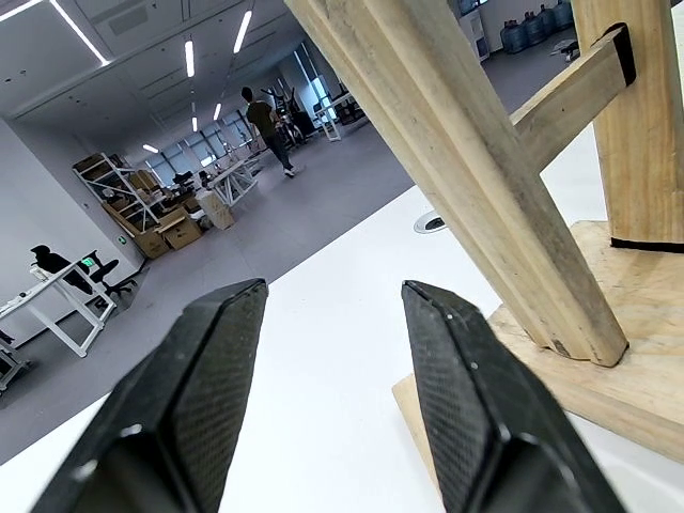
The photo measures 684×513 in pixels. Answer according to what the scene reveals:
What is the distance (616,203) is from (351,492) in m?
0.228

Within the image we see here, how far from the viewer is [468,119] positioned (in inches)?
3.81

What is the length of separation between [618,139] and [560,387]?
0.138m

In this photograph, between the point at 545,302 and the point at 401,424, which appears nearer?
the point at 545,302

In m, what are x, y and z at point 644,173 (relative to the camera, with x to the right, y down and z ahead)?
(0.165, -0.054, 0.175)

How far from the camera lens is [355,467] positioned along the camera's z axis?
0.195m

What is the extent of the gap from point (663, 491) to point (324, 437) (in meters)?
0.173

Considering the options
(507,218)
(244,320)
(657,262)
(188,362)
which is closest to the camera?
(188,362)

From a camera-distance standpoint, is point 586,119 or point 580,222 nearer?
point 586,119

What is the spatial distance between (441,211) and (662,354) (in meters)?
0.119

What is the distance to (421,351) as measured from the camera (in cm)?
8.4

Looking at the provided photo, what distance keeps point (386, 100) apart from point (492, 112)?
0.109ft

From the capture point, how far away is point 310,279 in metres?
0.428

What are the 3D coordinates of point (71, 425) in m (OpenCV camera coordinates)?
(-0.338, 0.191, 0.401)

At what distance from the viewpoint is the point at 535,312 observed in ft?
0.486

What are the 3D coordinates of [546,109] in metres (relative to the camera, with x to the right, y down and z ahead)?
(0.083, -0.066, 0.131)

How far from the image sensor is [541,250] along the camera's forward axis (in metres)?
0.119

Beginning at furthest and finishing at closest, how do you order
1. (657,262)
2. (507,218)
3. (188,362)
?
(657,262) → (507,218) → (188,362)

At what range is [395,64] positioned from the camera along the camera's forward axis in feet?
0.309

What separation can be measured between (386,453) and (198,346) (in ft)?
0.557

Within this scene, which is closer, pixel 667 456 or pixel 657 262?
pixel 667 456

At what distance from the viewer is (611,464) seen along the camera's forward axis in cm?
14.3

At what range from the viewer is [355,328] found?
30.4cm
